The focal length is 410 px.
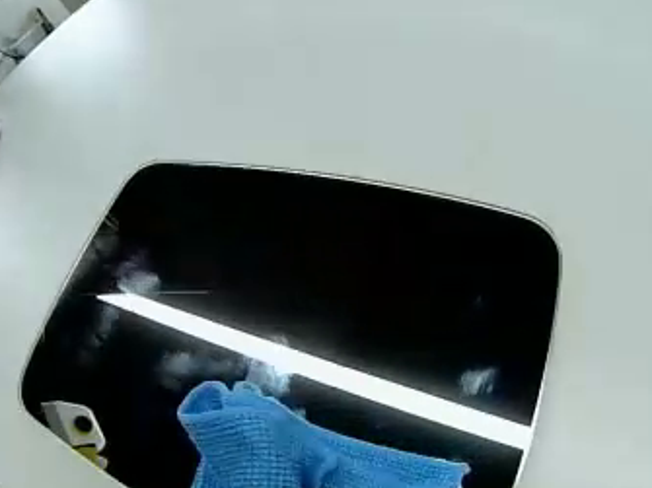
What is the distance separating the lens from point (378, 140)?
205 millimetres

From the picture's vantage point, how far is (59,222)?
0.233 metres

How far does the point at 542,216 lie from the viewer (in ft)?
0.532

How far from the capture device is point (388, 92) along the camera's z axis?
22.8 cm

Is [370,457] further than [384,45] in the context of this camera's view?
No

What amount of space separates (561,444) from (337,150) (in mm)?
164

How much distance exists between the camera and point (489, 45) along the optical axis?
245 millimetres

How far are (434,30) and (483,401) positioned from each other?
0.832ft

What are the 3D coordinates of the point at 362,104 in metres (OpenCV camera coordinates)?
(0.023, -0.081, 0.225)

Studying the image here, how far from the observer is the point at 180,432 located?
0.137 m

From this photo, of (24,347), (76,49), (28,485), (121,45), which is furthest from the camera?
(76,49)

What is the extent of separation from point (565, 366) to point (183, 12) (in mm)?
474

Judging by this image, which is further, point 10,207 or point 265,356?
point 10,207

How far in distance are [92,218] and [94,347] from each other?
3.67 inches

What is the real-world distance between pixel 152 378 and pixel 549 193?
0.194m

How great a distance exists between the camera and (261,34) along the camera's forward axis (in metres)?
0.306

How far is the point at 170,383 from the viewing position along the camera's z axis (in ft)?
0.489

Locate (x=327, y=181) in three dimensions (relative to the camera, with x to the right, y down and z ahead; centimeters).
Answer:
(0.1, -2.9, 19.1)

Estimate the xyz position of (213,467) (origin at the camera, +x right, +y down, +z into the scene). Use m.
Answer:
(-0.030, 0.061, 0.098)

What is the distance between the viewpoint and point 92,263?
0.652ft

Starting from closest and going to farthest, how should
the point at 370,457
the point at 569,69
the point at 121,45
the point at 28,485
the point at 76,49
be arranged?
the point at 370,457 < the point at 28,485 < the point at 569,69 < the point at 121,45 < the point at 76,49

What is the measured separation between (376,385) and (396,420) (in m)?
0.014
